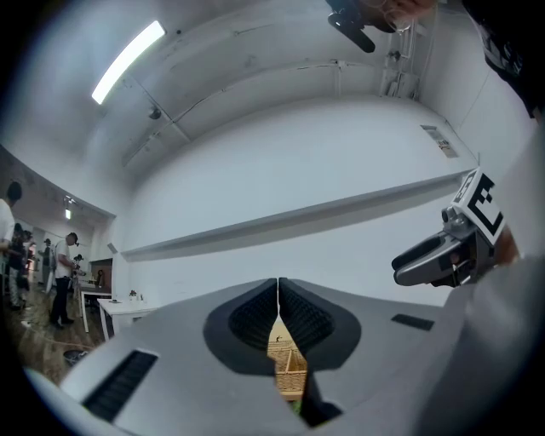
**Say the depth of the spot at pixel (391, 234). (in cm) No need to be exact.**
77

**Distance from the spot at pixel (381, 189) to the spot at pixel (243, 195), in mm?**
1027

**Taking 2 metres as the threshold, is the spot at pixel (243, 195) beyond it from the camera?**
nope

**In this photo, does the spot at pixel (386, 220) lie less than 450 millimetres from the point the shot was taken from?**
nope

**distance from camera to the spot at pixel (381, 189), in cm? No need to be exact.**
75

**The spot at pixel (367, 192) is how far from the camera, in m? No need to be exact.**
0.77

